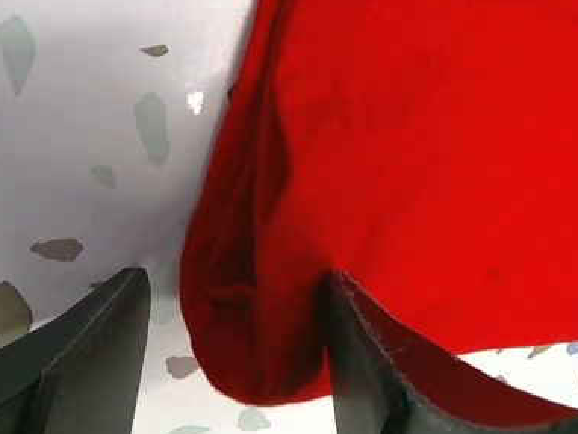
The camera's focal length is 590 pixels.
Identify whether the red cloth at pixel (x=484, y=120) is left or right of the gripper in the image. Tell me briefly.
The red cloth is positioned to the gripper's right.
What's the remaining forward stroke to the red cloth? Answer in a sentence.
The gripper's remaining advance to be level with the red cloth is 5.2 cm.
